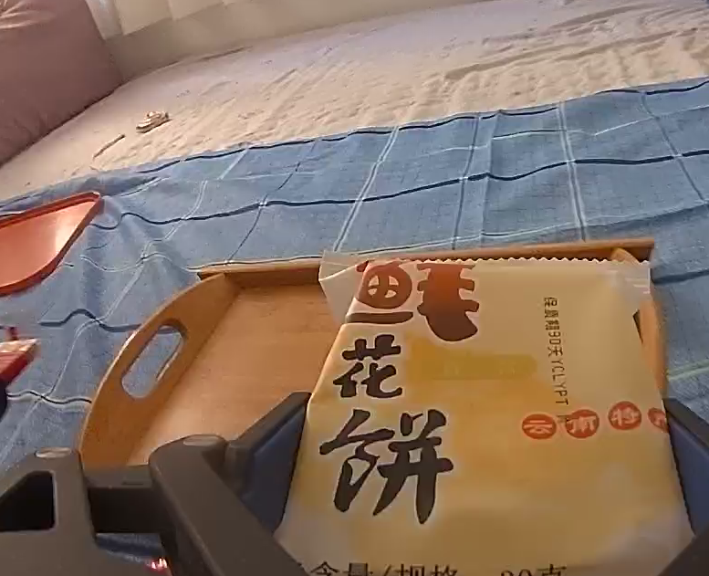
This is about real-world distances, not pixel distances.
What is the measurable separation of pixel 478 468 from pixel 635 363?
0.04 m

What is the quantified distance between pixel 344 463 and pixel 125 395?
369 mm

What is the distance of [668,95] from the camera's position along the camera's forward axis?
2.401 ft

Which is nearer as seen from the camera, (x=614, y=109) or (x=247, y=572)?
(x=247, y=572)

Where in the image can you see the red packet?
(6, 360)

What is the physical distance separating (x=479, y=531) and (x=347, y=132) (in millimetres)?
822

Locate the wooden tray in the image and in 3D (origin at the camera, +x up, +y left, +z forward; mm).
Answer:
[203, 353], at (-51, 118, 517)

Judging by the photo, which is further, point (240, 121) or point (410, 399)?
point (240, 121)

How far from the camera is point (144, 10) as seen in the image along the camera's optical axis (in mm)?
1724

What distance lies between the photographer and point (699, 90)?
0.73 m

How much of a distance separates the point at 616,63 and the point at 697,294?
613 millimetres

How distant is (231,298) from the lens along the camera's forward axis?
571mm

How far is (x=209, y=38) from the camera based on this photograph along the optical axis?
1741 millimetres

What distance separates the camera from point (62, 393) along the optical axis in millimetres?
516

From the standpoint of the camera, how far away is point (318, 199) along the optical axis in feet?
2.35

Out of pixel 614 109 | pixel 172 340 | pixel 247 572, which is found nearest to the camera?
pixel 247 572

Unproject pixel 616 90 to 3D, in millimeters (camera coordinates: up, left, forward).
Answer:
(245, -319, 774)

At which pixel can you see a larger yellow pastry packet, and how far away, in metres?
(485, 399), 0.132 metres

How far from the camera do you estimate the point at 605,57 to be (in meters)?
0.94

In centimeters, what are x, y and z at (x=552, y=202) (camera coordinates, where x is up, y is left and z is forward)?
(7.6, -17.5, 58.5)
